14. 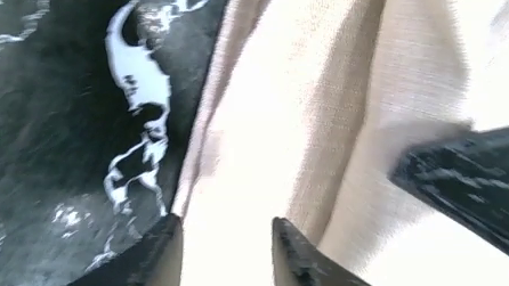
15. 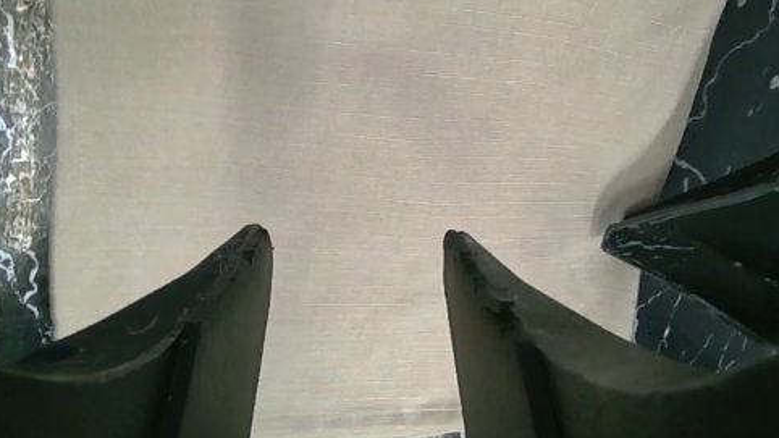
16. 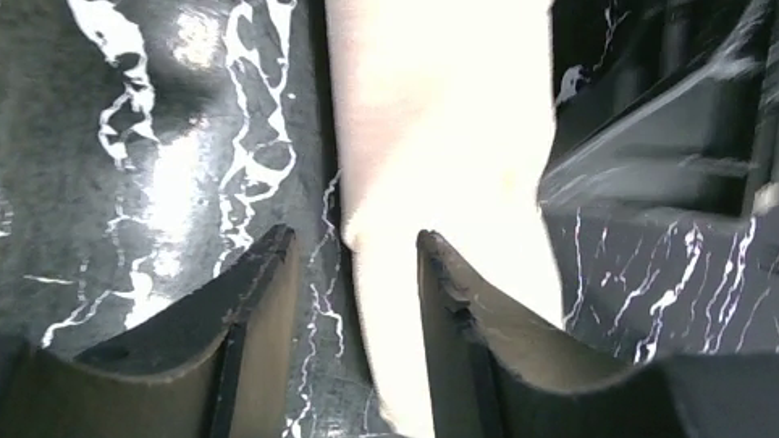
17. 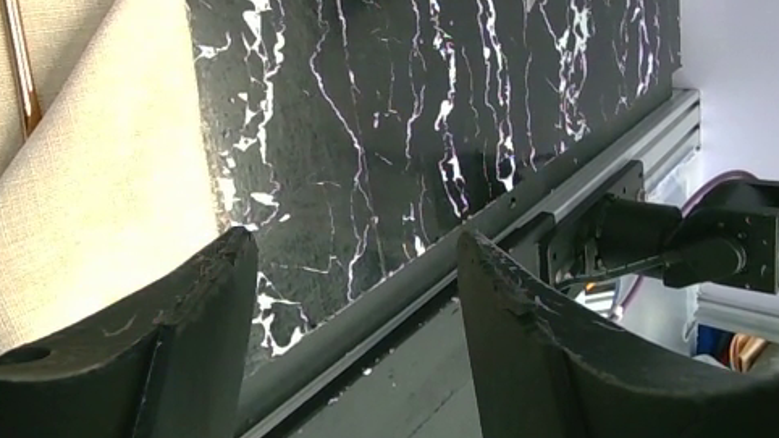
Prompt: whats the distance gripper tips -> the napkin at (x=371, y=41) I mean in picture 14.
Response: 89 mm.

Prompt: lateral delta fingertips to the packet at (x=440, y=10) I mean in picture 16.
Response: Right 27 mm.

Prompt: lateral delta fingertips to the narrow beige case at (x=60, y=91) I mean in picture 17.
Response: Left 96 mm.

